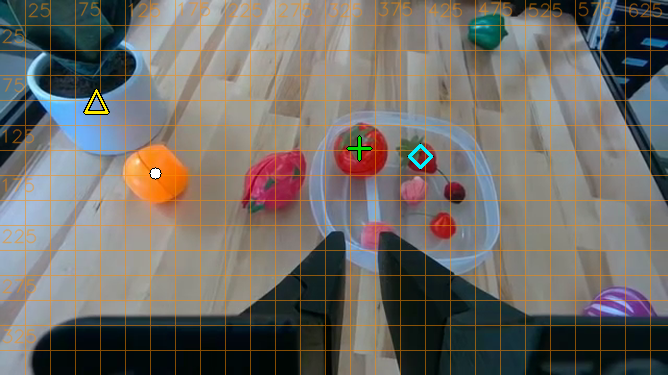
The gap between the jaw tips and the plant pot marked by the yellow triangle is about 32 centimetres.
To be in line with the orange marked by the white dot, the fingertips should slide 17 centimetres left.
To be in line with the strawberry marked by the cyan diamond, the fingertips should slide 8 centimetres right.
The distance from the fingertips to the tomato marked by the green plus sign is 23 centimetres.
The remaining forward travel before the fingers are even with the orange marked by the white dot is 19 centimetres.
